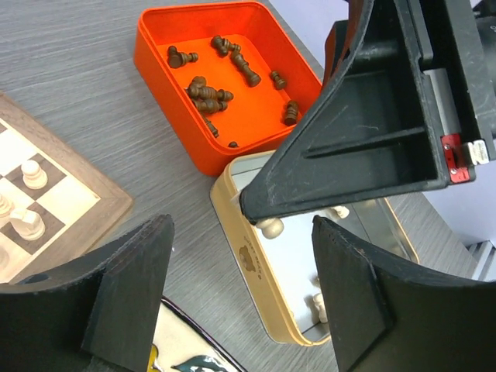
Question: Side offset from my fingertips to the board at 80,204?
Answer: left 13.5 cm

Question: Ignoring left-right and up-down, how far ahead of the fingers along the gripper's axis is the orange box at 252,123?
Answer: 23.0 cm

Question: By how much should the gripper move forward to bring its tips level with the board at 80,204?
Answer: 6.8 cm

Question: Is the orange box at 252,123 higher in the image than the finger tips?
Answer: yes

